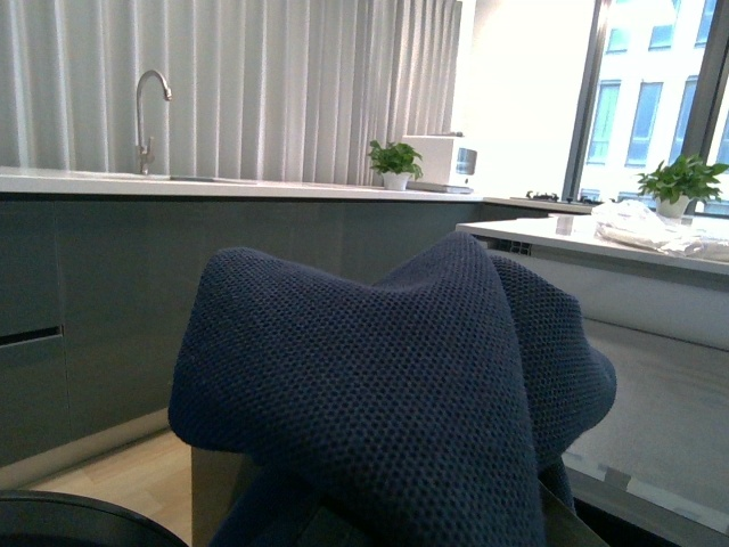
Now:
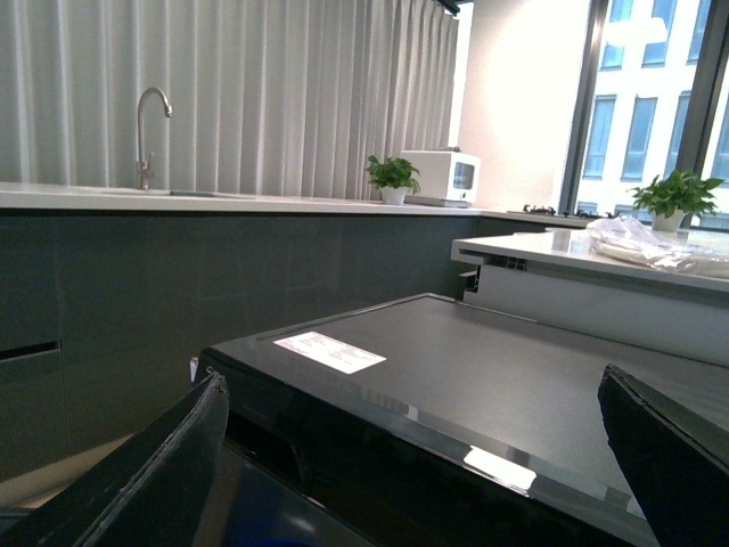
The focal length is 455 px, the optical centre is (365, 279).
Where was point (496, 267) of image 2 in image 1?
[499, 251]
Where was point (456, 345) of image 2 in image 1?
hidden
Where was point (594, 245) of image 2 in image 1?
[599, 230]
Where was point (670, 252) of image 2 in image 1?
[677, 236]
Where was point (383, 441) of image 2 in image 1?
hidden
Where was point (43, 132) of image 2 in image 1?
[42, 116]
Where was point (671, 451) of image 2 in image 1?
on the gripper
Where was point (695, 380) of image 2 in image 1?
[701, 363]
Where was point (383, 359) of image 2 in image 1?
hidden
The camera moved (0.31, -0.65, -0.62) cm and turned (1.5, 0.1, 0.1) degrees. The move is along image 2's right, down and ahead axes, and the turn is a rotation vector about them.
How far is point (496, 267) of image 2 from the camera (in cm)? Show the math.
Match in image 1: (499, 251)
Lens distortion: small
Without the rotation = (499, 251) rotated by (-1.5, -0.1, -0.1) degrees = (498, 263)
Parallax in y = 263 - 267 = -4 px, too small to triangulate
Estimated depth ~ 84.1 cm
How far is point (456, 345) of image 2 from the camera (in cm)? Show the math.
Match in image 1: hidden, so can't triangulate
Estimated depth ~ 60.9 cm
